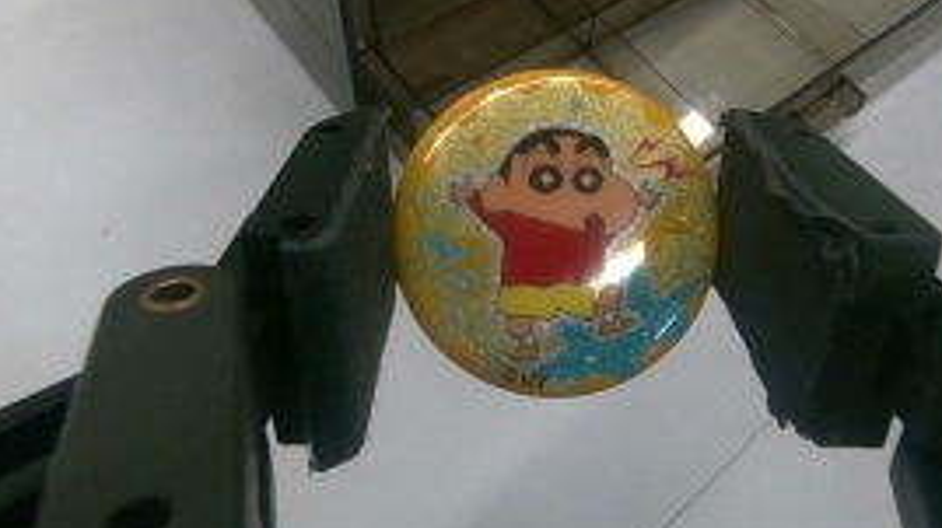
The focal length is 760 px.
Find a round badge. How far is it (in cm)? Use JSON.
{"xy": [551, 197], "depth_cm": 10.4}
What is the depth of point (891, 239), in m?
0.078
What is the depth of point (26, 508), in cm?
6.8
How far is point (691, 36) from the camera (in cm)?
27.2
